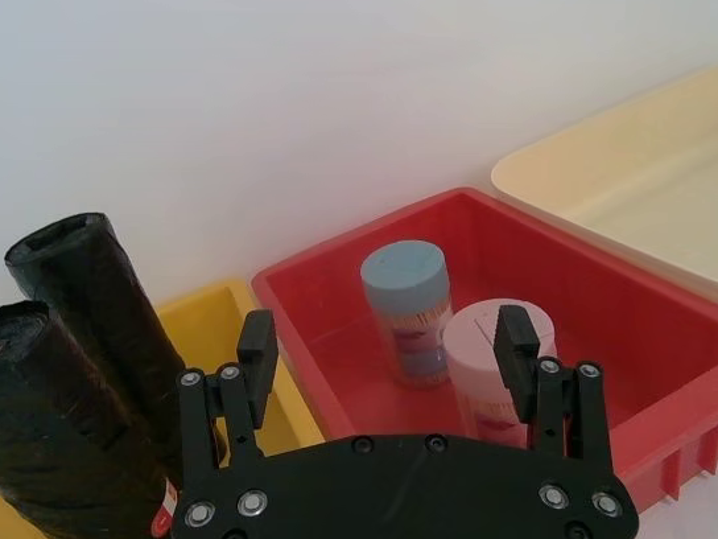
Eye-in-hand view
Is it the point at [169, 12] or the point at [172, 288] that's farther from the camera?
point at [172, 288]
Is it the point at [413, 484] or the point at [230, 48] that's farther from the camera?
point at [230, 48]
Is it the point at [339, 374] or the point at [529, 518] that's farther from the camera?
point at [339, 374]
